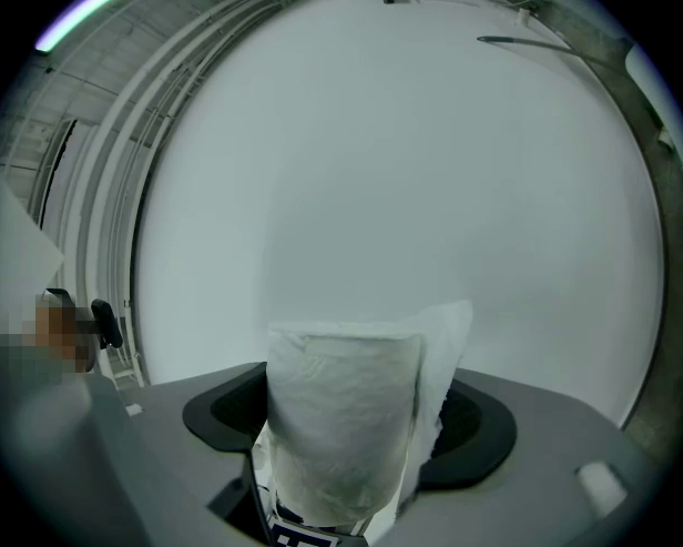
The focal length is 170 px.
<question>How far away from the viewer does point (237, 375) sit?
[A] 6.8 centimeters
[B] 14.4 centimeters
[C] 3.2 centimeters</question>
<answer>[A]</answer>
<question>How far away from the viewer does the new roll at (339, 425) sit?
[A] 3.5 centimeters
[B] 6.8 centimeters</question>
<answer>[B]</answer>
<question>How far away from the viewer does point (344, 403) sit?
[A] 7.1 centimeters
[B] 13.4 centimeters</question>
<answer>[A]</answer>
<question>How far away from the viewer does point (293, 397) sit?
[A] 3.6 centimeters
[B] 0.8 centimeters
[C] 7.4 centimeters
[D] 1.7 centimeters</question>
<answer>[C]</answer>
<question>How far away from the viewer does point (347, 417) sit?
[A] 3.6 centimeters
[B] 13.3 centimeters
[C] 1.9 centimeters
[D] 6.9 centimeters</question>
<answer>[D]</answer>
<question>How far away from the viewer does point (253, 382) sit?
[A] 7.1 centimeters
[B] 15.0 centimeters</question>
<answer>[A]</answer>
